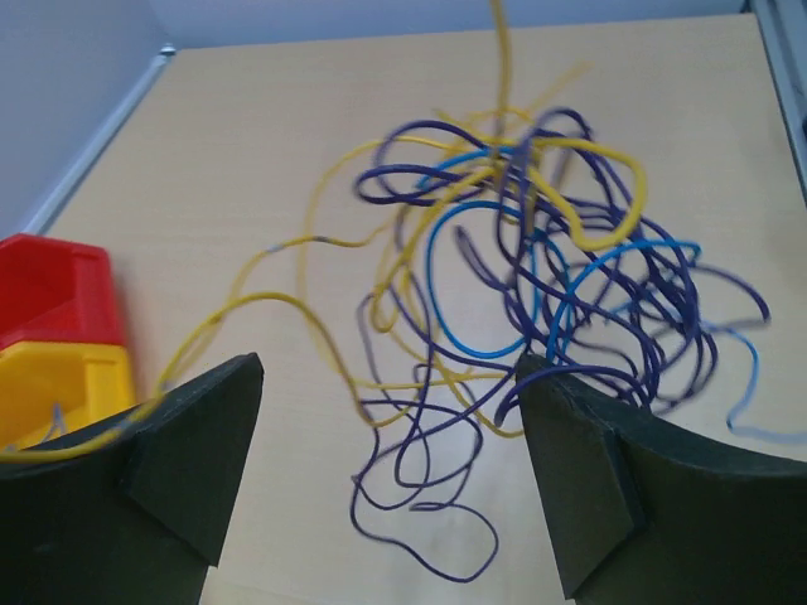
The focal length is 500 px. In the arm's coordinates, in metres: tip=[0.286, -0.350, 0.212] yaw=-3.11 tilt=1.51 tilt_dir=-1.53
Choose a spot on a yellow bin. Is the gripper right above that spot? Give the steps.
Yellow bin: at (59, 387)
Spot straight below the gripper: (462, 512)
Offset right in the picture ≈ -0.290 m
Offset up in the picture ≈ 0.093 m
Picture right, in the arm's axes = (cos(yaw), sin(yaw)) = (cos(-3.11), sin(-3.11)) = (-1.000, -0.032)
Picture up, in the arm's axes = (-sin(yaw), cos(yaw)) = (0.032, -1.000)
Move = offset right * picture right + offset up * picture up = -0.290 * (-1.000, -0.032) + 0.093 * (0.032, -1.000) = (0.293, -0.084) m
Goal = tip + move = (0.286, -0.350) + (0.293, -0.084) = (0.579, -0.434) m
Distance to move = sqrt(0.293^2 + (-0.084)^2) = 0.305 m
Lined up (within 0.02 m)? 0.305 >= 0.02, so no
